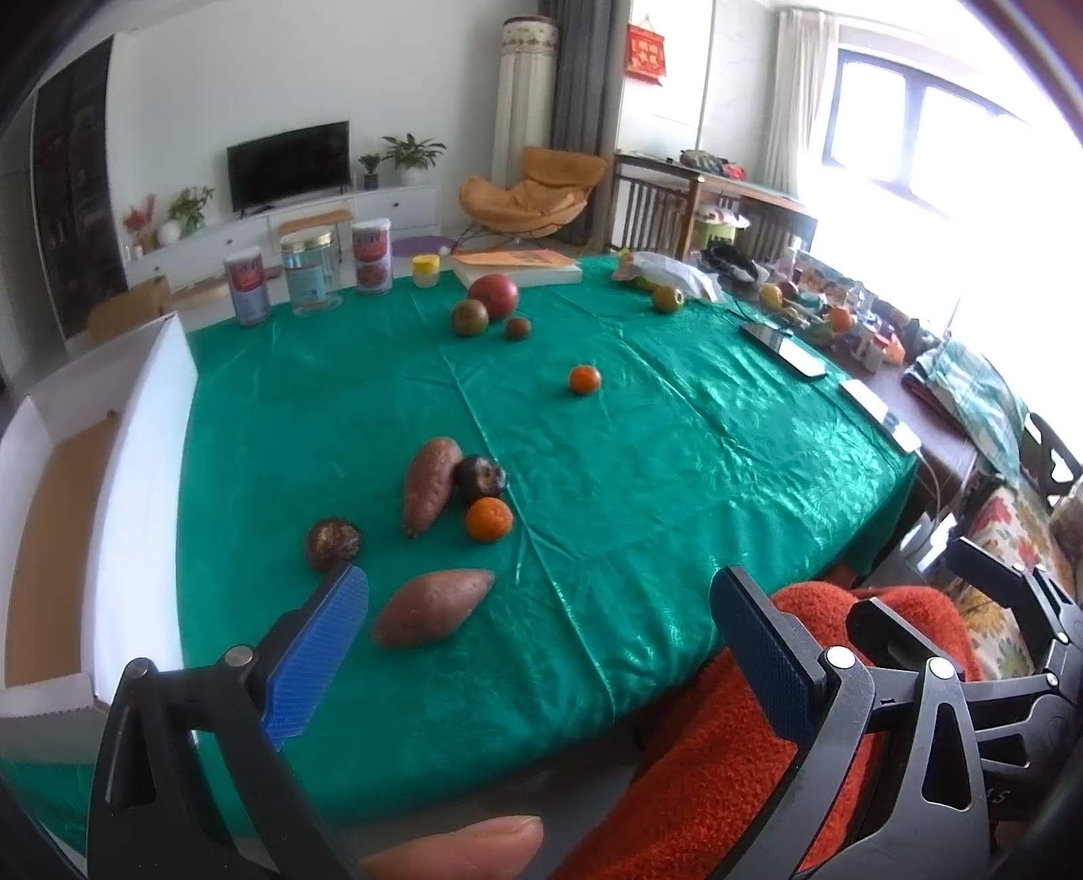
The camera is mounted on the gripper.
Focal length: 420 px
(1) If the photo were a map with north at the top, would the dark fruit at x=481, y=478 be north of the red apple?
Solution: No
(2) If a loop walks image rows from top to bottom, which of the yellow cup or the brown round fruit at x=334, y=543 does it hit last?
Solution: The brown round fruit
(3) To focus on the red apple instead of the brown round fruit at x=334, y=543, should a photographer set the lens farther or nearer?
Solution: Farther
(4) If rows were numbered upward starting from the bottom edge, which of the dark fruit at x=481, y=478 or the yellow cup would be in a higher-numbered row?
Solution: The yellow cup
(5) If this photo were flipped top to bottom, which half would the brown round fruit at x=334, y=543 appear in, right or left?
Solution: Left
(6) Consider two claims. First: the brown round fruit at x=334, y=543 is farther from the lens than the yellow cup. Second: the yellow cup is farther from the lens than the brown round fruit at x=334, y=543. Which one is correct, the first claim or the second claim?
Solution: The second claim
